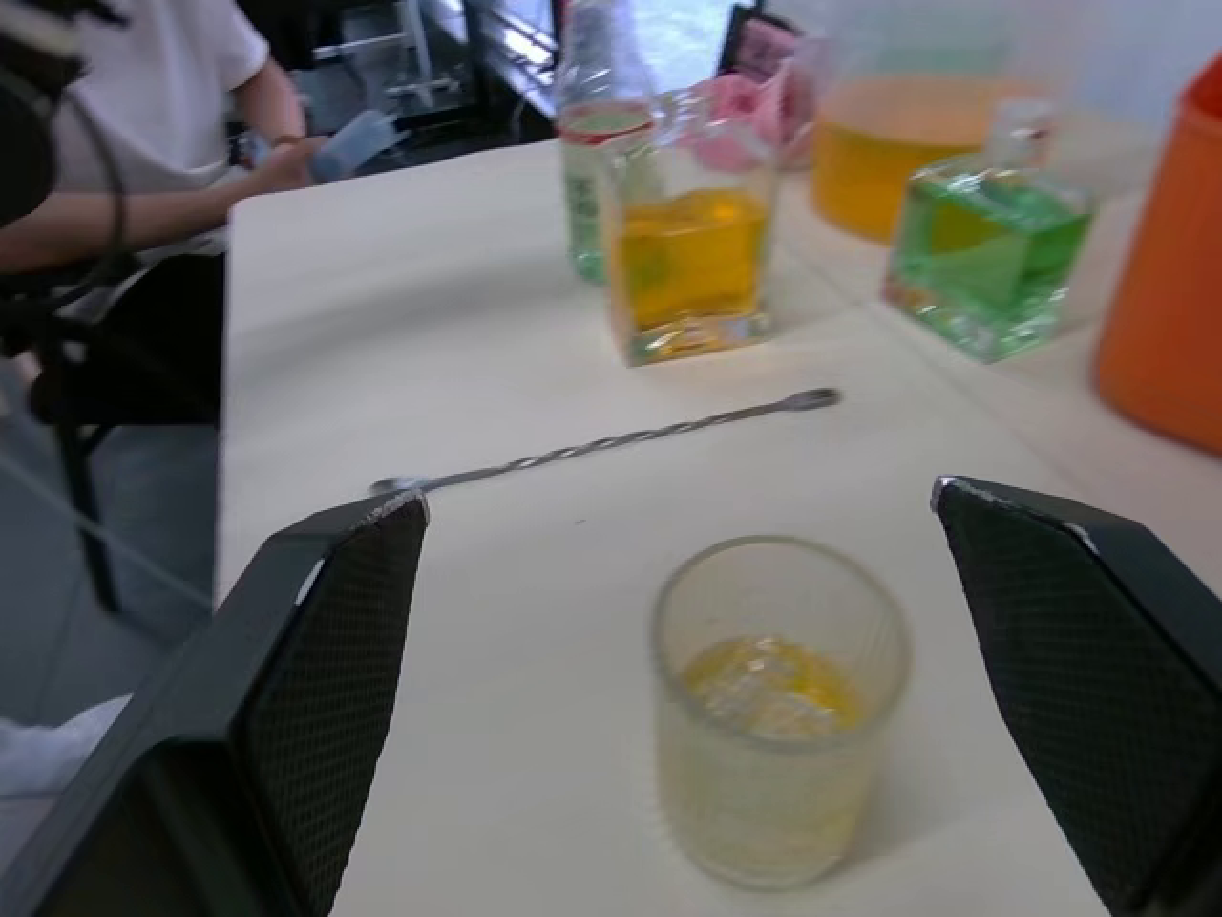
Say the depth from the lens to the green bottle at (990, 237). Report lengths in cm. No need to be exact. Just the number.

41

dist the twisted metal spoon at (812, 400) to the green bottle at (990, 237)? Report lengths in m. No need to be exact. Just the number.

0.13

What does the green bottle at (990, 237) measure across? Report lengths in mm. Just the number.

98

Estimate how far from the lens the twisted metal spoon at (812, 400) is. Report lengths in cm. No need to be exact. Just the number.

41

